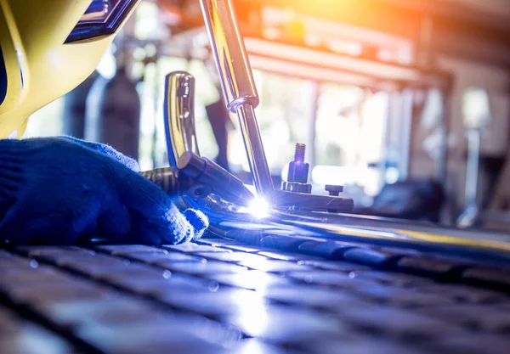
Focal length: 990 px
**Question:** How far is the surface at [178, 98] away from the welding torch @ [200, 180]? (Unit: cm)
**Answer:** roughly 19 cm

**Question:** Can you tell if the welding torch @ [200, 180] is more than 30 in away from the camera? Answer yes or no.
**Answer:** yes

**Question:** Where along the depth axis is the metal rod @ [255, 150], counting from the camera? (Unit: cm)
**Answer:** roughly 99 cm

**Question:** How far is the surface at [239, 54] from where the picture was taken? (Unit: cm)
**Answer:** roughly 100 cm

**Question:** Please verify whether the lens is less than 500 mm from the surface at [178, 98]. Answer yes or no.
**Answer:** no

